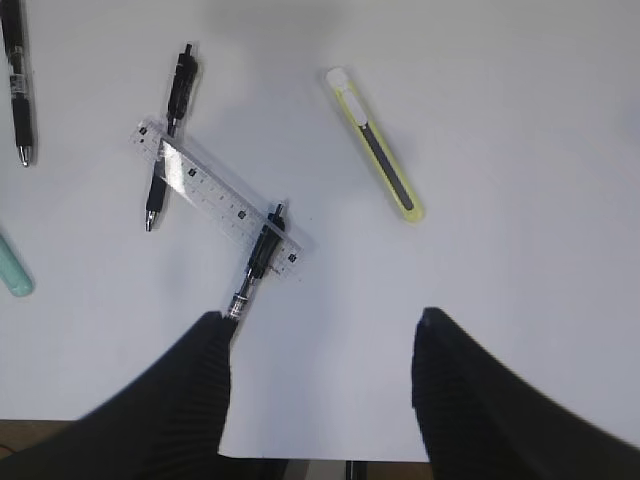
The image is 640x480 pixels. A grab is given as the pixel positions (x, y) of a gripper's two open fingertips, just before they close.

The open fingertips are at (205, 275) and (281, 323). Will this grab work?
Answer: No

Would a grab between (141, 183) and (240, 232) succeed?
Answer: No

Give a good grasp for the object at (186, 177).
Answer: [[181, 225], [246, 168]]

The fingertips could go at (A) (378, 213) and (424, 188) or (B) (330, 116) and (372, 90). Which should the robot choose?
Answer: B

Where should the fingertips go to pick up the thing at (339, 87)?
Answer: [[353, 157], [395, 133]]

